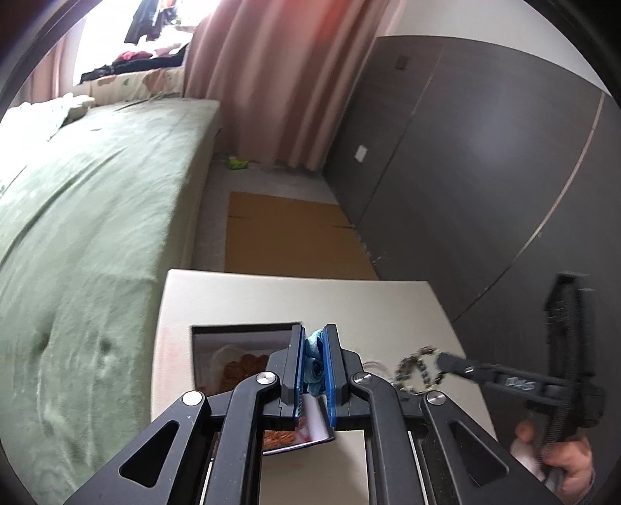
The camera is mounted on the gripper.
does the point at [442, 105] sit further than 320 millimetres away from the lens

Yes

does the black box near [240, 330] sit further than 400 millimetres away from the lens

No

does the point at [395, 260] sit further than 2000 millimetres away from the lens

No

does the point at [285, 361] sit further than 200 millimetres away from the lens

No

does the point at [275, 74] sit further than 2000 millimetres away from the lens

No

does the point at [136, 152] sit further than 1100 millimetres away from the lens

No

